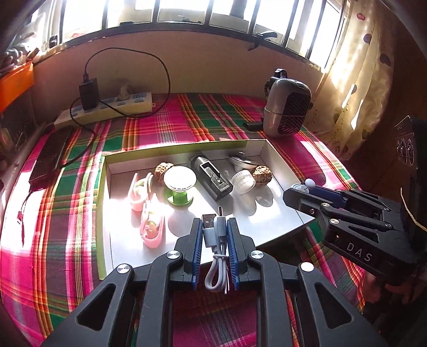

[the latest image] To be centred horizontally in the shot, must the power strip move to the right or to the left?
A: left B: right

B

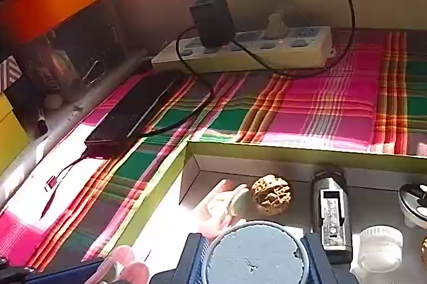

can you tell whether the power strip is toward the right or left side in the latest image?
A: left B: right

B

